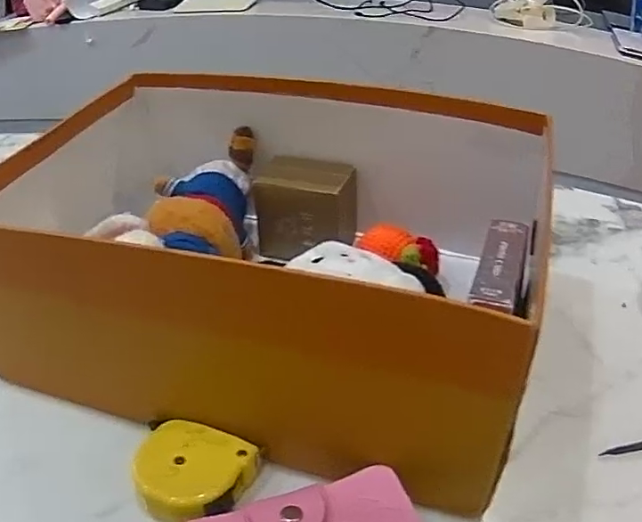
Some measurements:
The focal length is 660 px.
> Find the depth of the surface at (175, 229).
40 cm
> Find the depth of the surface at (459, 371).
27 cm
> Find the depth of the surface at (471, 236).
49 cm
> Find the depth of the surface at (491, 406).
28 cm
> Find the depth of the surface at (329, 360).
29 cm
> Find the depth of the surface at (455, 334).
26 cm
